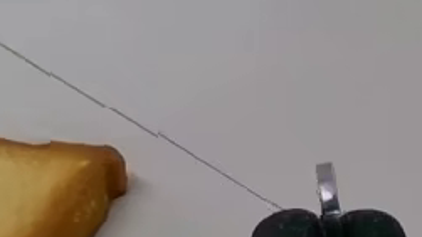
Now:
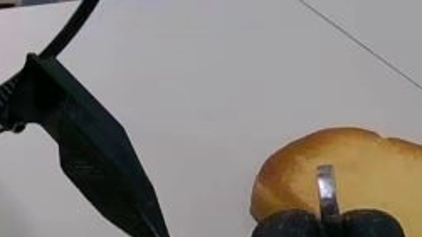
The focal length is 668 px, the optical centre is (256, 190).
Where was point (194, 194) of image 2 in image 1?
out of view
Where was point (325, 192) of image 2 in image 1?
moved
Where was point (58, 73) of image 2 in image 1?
out of view
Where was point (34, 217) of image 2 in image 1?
out of view
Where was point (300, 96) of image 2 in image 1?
out of view
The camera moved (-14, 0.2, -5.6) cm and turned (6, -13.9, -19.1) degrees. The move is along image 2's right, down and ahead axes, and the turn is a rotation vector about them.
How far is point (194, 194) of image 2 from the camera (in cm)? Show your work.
In image 1: out of view, so can't triangulate
Depth ≈ 36.3 cm
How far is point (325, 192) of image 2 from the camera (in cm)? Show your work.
In image 1: it moved, so can't triangulate
Depth ≈ 10.4 cm
